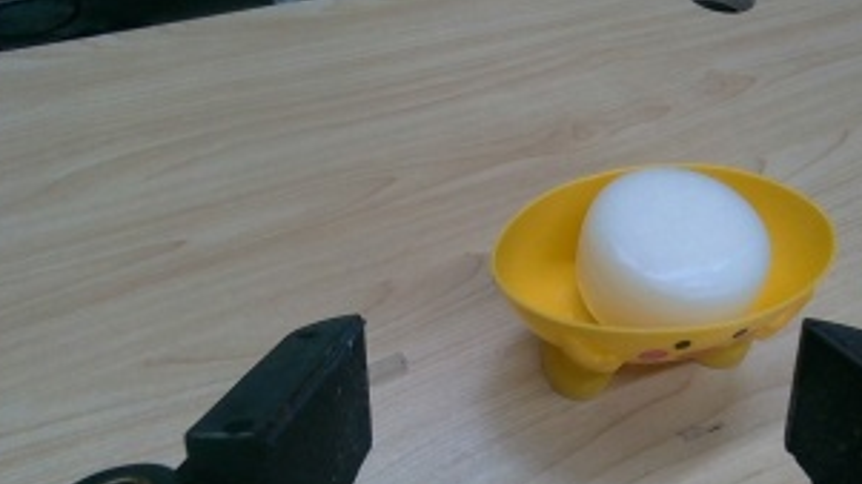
Imagine wiping the image blank with a sideways stroke beginning at the left border. Does the white ball at (671, 244) vanish ahead of the centre point?
[A] no [B] yes
[A] no
Which image half, left or right, should the arm drop a lid in so it shares a side with the part of the yellow bowl at (591, 347)?
[A] left [B] right
[B] right
To drag the white ball at (671, 244) toward the middle of the image, which side of it do you hold, left or right?
[A] left [B] right
[A] left
